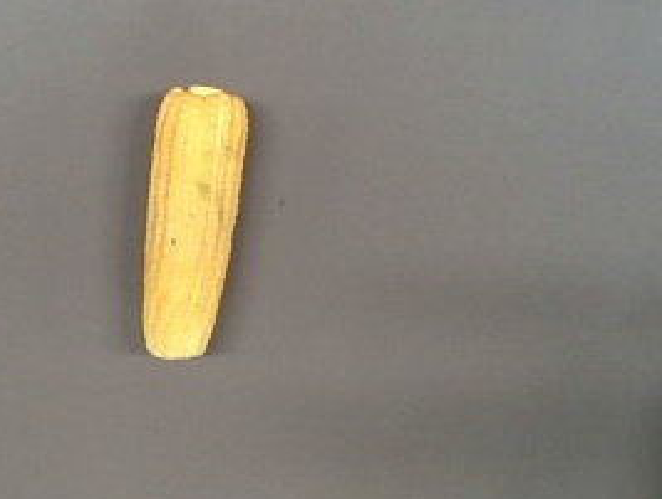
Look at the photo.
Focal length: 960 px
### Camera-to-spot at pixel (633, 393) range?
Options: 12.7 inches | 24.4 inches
24.4 inches

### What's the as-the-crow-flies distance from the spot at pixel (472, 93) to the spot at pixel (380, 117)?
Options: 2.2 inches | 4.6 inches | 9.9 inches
2.2 inches

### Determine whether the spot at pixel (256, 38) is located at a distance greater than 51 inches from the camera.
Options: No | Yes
No

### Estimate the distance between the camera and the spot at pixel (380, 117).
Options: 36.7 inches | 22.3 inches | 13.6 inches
22.3 inches

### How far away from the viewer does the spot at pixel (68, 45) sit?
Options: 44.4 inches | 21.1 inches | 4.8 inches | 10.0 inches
21.1 inches

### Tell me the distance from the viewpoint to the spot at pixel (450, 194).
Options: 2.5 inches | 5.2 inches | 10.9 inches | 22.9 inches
22.9 inches

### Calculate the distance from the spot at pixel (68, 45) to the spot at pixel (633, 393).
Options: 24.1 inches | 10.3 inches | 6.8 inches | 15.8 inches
15.8 inches

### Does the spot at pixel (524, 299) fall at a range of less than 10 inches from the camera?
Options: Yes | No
No

